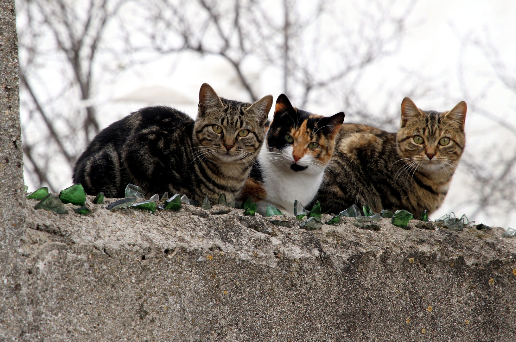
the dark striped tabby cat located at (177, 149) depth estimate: 90.7 cm
